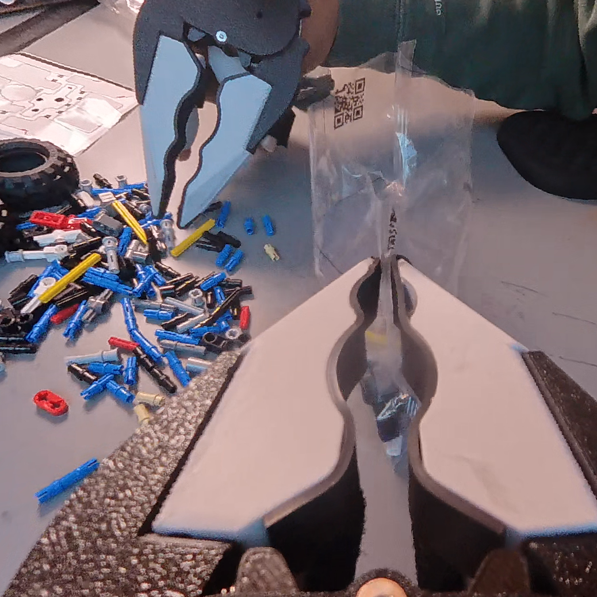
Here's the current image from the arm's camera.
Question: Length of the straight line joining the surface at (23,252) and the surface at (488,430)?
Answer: roughly 29.9cm

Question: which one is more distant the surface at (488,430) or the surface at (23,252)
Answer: the surface at (23,252)

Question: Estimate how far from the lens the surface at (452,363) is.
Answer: roughly 9.0cm

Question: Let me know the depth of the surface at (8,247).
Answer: roughly 31.0cm

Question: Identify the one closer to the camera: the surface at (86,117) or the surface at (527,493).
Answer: the surface at (527,493)

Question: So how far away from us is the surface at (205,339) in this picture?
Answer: roughly 26.6cm

